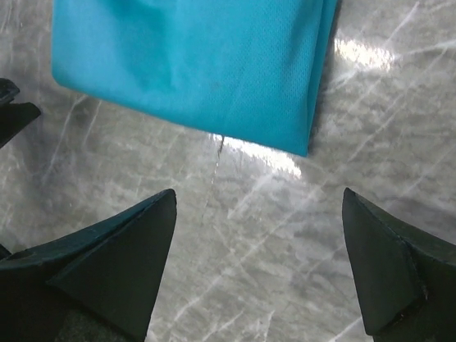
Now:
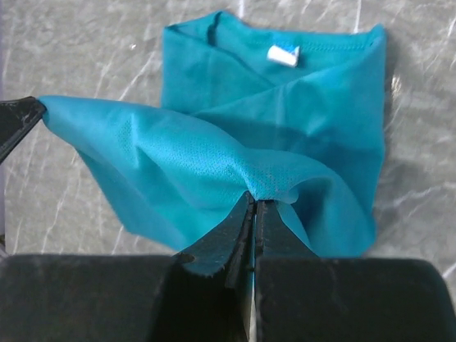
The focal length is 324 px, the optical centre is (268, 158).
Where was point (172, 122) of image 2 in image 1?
out of view
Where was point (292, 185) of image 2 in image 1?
moved
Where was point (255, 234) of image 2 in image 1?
on the gripper
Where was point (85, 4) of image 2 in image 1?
out of view
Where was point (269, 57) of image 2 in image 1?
out of view
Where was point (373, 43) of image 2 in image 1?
out of view
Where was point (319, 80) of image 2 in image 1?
out of view
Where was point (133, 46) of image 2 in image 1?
out of view
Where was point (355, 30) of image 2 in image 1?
out of view
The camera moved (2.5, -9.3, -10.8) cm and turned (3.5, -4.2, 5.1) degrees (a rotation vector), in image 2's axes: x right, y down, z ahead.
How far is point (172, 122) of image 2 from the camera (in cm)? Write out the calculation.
In image 1: out of view, so can't triangulate
Estimated depth: about 18.3 cm
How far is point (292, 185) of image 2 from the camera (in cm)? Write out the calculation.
In image 1: it moved, so can't triangulate
Estimated depth: about 14.3 cm
